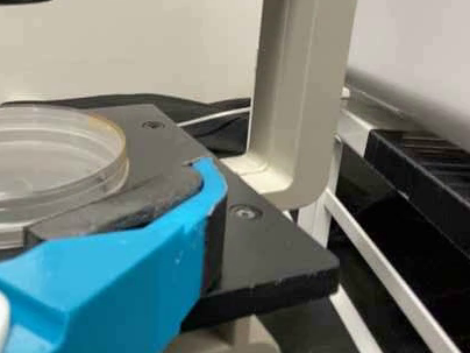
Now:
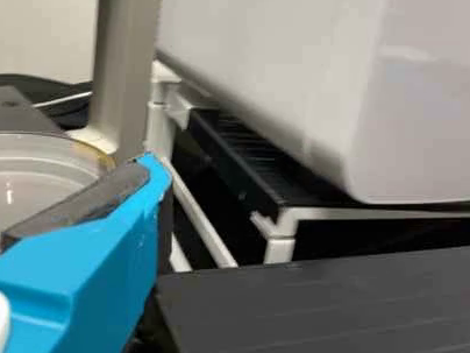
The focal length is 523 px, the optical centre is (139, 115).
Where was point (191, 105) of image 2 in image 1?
[372, 125]
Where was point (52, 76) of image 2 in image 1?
[188, 94]
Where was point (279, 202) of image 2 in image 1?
out of view
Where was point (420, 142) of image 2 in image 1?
out of view
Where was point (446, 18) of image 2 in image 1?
out of view
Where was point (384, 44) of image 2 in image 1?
out of view
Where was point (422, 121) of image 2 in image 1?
out of view
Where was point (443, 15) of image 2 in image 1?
out of view
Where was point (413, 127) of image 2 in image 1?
out of view
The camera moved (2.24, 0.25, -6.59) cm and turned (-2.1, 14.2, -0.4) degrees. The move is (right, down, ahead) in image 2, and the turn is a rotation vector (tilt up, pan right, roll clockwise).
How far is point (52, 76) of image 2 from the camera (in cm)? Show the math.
Same point in image 1: (188, 94)
Lens distortion: small
Corrected for the turn = (188, 94) rotated by (2.1, -14.2, 0.4) degrees = (58, 74)
Parallax in x = 58 - 52 = 6 px, too small to triangulate
Estimated depth ~ 108.9 cm
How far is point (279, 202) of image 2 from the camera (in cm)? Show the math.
Same point in image 1: out of view, so can't triangulate
Estimated depth ~ 30.9 cm
